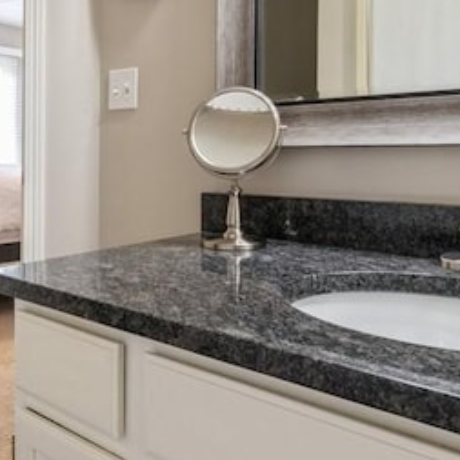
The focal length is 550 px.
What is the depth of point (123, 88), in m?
1.475
